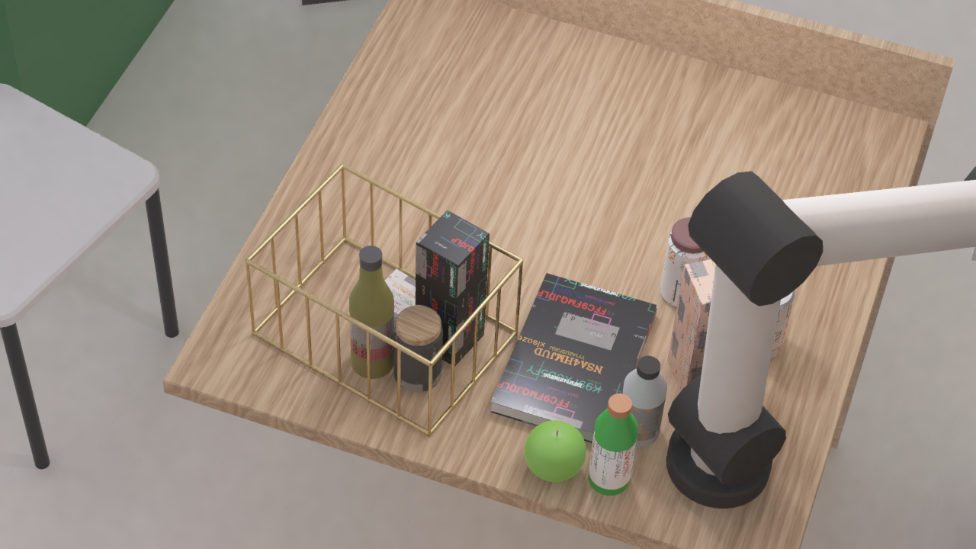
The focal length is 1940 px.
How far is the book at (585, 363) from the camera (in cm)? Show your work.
Actual size ≈ 15.9 cm
Endpoints: (518, 337), (624, 378)
Size in the image = √((624 − 518)² + (378 − 337)²) = 114 px
Distance = focal length × actual size ÷ size in the image = 1940 × 15.9 ÷ 114 = 270.6 cm
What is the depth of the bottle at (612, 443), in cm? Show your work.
Actual size ≈ 5.5 cm
Endpoints: (592, 441), (635, 447)
Size in the image = √((635 − 592)² + (447 − 441)²) = 43 px
Distance = focal length × actual size ÷ size in the image = 1940 × 5.5 ÷ 43 = 248.1 cm
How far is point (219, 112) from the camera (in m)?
4.231
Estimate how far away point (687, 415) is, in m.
2.508
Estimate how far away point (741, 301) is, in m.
2.252
